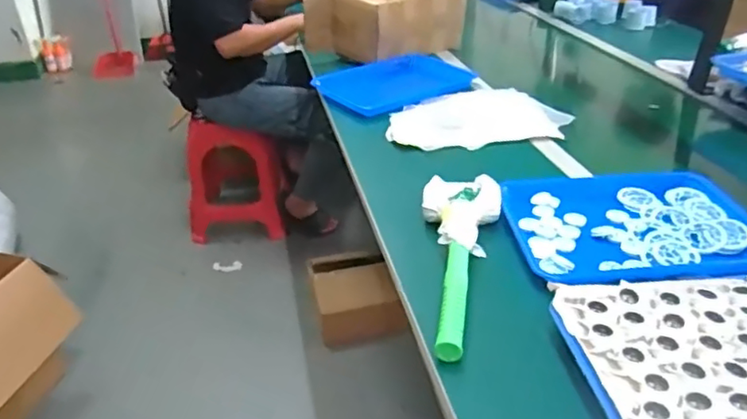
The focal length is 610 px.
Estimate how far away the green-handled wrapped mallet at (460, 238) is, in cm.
77.1
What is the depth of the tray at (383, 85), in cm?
141.8
